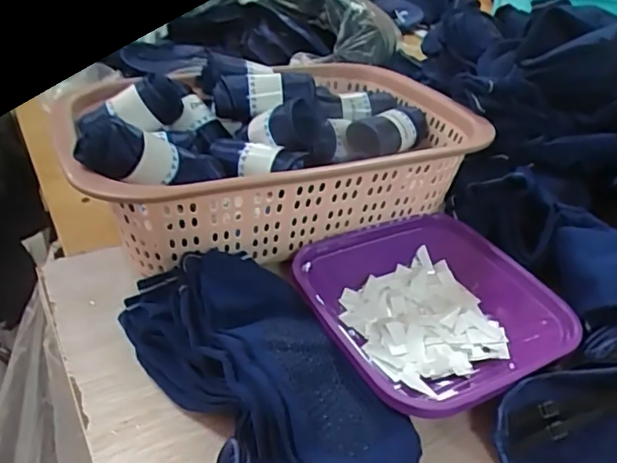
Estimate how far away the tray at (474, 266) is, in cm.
45.1
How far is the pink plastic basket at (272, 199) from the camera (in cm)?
57.8
